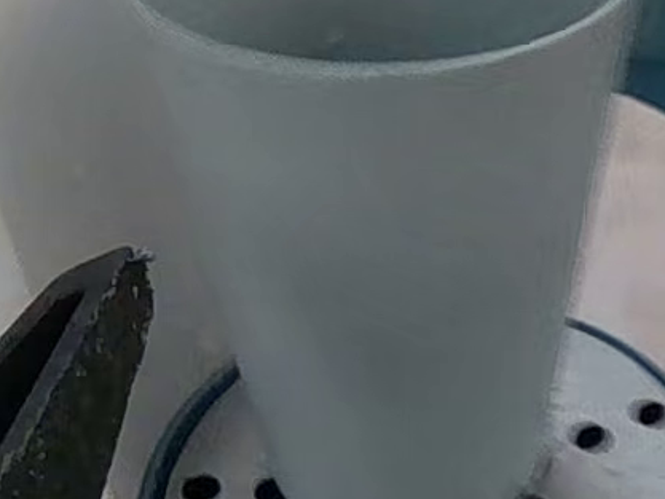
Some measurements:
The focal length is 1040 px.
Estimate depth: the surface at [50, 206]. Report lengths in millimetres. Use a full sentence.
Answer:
The camera sees the surface at [50, 206] at a depth of 178mm.
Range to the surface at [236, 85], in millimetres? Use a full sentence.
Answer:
The surface at [236, 85] is at a depth of 145mm.
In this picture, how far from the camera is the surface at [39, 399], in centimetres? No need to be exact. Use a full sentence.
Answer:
From where the picture was taken, the surface at [39, 399] is about 10cm away.
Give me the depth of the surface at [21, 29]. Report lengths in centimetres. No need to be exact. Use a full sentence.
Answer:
From the viewpoint of this photo, the surface at [21, 29] is 17cm away.
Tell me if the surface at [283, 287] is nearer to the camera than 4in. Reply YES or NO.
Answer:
NO
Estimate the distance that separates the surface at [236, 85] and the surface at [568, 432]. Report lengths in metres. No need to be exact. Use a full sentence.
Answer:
The surface at [236, 85] and the surface at [568, 432] sit about 0.13m from each other.
